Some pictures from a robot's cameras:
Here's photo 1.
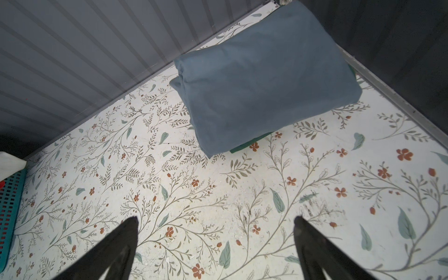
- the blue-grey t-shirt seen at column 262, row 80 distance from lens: 26 cm
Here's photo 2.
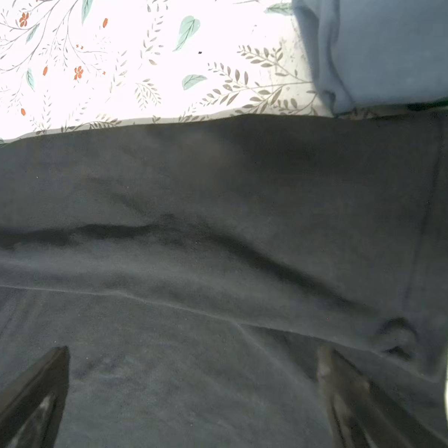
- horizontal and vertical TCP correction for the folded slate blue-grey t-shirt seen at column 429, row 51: right by 11 cm, then up by 10 cm
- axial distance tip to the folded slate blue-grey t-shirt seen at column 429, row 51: 7 cm
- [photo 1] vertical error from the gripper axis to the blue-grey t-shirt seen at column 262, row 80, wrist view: up by 5 cm
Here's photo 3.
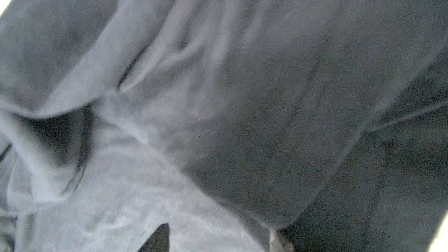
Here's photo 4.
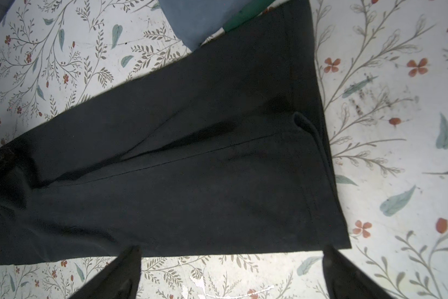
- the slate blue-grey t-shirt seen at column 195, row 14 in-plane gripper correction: left by 3 cm, then up by 12 cm
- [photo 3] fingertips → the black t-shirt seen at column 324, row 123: 8 cm
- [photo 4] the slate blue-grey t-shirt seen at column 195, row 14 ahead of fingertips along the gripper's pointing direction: 14 cm
